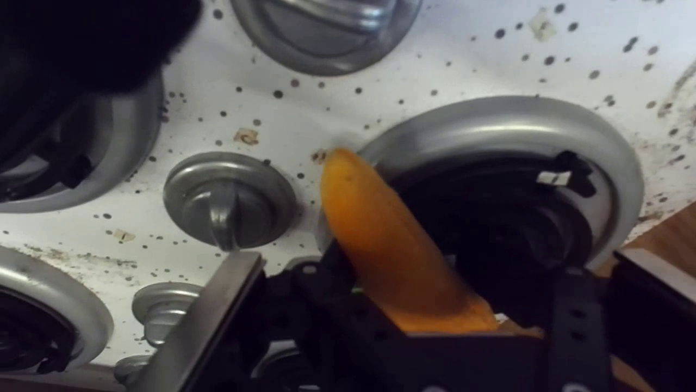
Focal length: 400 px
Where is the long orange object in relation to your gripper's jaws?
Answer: Between the jaws
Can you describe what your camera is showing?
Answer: A long orange object is between the gripper's dark jaws, above a speckled white surface with silver knobs and round, metal-rimmed dark openings like stove burners.
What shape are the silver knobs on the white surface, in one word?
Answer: Round
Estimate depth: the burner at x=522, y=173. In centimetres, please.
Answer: 14.4
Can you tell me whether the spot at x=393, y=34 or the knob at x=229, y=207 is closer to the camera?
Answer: spot at x=393, y=34
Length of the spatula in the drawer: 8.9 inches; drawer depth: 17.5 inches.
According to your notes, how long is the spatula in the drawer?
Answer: 8.9 inches
